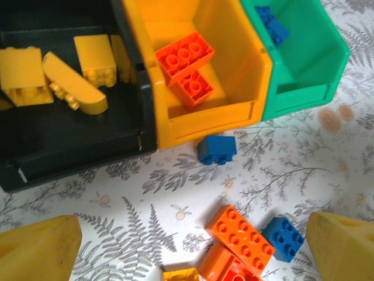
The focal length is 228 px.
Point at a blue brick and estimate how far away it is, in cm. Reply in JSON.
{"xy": [216, 149], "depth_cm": 22.5}
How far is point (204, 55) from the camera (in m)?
0.249
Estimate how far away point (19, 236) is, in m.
0.073
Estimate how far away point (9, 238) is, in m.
0.072
